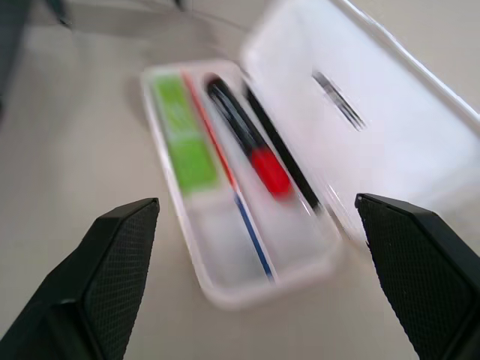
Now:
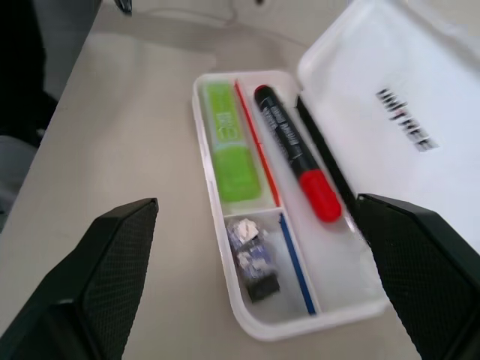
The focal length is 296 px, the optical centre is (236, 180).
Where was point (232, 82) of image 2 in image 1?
[181, 76]
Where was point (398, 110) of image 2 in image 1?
[331, 92]
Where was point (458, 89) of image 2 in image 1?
[376, 70]
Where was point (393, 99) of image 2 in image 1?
[325, 81]
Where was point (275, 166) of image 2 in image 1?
[228, 151]
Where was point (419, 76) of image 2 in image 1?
[346, 61]
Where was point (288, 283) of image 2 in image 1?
[246, 253]
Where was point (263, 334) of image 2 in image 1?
[228, 300]
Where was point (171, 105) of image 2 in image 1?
[123, 102]
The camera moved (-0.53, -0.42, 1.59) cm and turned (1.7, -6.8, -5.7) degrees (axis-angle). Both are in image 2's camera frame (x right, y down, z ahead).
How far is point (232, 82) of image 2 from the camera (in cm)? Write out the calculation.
Same point in image 1: (181, 76)
Lens distortion: small
Corrected for the turn = (181, 76) rotated by (-1.7, 6.8, 5.7) degrees = (227, 84)
Parallax in x = 227 - 232 = -5 px, too small to triangulate
Estimated depth: about 26.5 cm
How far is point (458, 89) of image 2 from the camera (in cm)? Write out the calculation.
Same point in image 1: (376, 70)
Lens distortion: small
Corrected for the turn = (376, 70) rotated by (-1.7, 6.8, 5.7) degrees = (431, 90)
Parallax in x = 431 - 458 = -27 px
Pixels from centre = 431 - 236 = 195 px
Depth = (focal length * move right - pixels from centre * move ahead) / parallax = (296 * (-0.53) - 195 * 1.59) / (-27) = (-156.88 - 310.05) / (-27) = -466.93 / (-27) = 17.3 cm
